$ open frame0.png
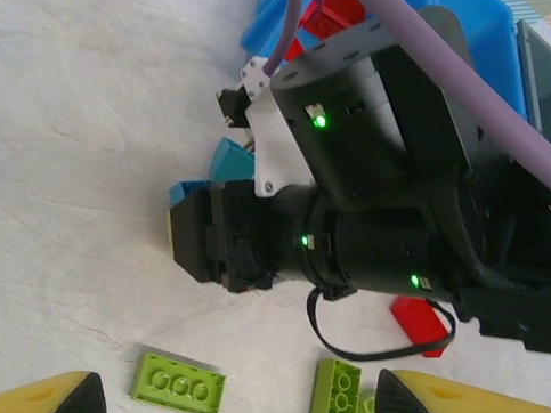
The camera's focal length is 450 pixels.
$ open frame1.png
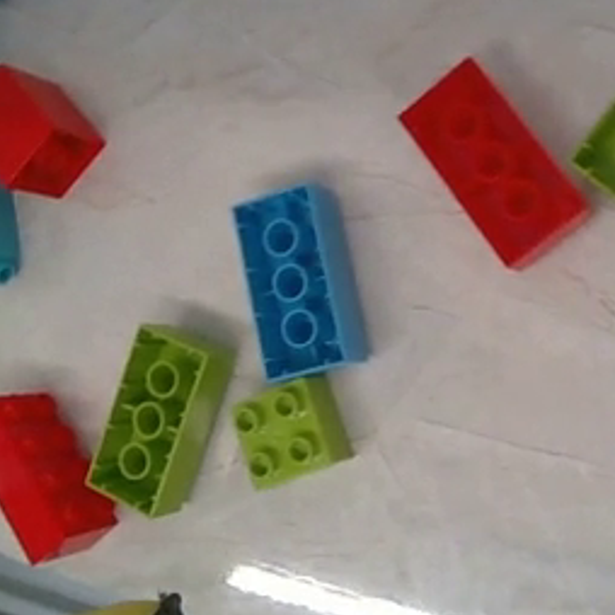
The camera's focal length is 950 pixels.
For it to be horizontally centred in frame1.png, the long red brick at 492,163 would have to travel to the left.
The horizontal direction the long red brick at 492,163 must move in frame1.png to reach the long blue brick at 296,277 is left.
